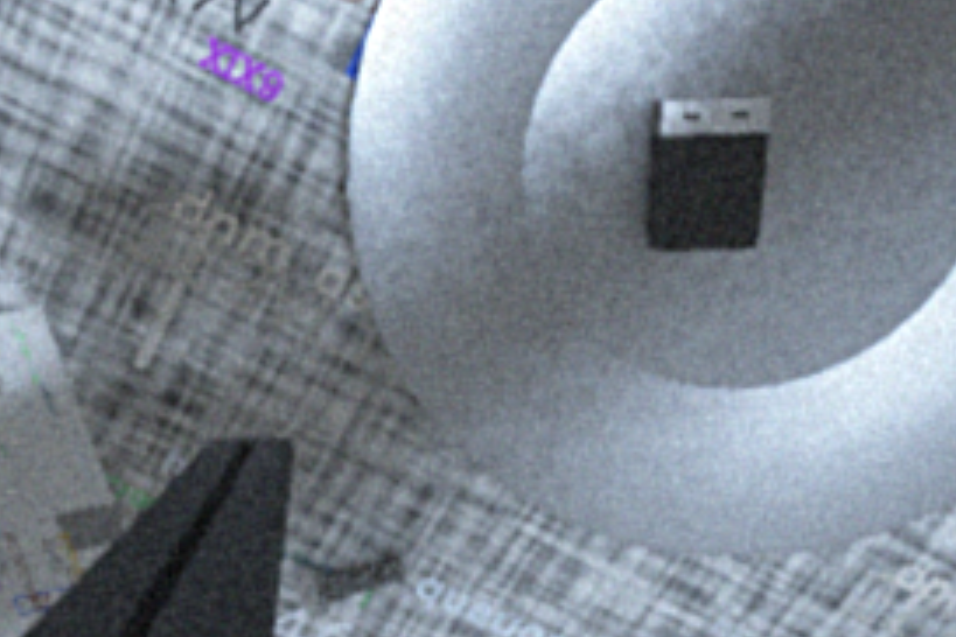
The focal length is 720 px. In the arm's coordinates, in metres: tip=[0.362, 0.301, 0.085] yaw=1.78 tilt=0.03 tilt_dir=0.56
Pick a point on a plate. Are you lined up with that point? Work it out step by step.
Plate: pixel (912, 75)
Spot straight below the gripper: (309, 293)
Error right in the image ~ 0.194 m
Error up in the image ~ 0.070 m
Image right, in the arm's axes = (cos(yaw), sin(yaw)) = (cos(1.78), sin(1.78)) = (-0.208, 0.978)
Image up, in the arm's axes = (-sin(yaw), cos(yaw)) = (-0.978, -0.208)
Move = error right * image right + error up * image up = 0.194 * (-0.208, 0.978) + 0.070 * (-0.978, -0.208) = (-0.109, 0.175) m
Goal = tip + move = (0.362, 0.301) + (-0.109, 0.175) = (0.253, 0.476) m
Length of the move = sqrt((-0.109)**2 + 0.175**2) = 0.206 m
Lined up (within 0.02 m)? 0.206 >= 0.02, so no
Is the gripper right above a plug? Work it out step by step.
Plug: pixel (709, 173)
Spot straight below the gripper: (309, 293)
Error right in the image ~ 0.128 m
Error up in the image ~ 0.042 m
Image right, in the arm's axes = (cos(yaw), sin(yaw)) = (cos(1.78), sin(1.78)) = (-0.208, 0.978)
Image up, in the arm's axes = (-sin(yaw), cos(yaw)) = (-0.978, -0.208)
Move = error right * image right + error up * image up = 0.128 * (-0.208, 0.978) + 0.042 * (-0.978, -0.208) = (-0.068, 0.116) m
Goal = tip + move = (0.362, 0.301) + (-0.068, 0.116) = (0.294, 0.417) m
Length of the move = sqrt((-0.068)**2 + 0.116**2) = 0.134 m
Lined up (within 0.02 m)? 0.134 >= 0.02, so no
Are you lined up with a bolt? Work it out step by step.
Bolt: pixel (348, 582)
Spot straight below the gripper: (309, 293)
Error right in the image ~ 0.011 m
Error up in the image ~ -0.108 m
Image right, in the arm's axes = (cos(yaw), sin(yaw)) = (cos(1.78), sin(1.78)) = (-0.208, 0.978)
Image up, in the arm's axes = (-sin(yaw), cos(yaw)) = (-0.978, -0.208)
Move = error right * image right + error up * image up = 0.011 * (-0.208, 0.978) + (-0.108) * (-0.978, -0.208) = (0.103, 0.033) m
Goal = tip + move = (0.362, 0.301) + (0.103, 0.033) = (0.465, 0.334) m
Length of the move = sqrt(0.103**2 + 0.033**2) = 0.108 m
Lined up (within 0.02 m)? 0.108 >= 0.02, so no
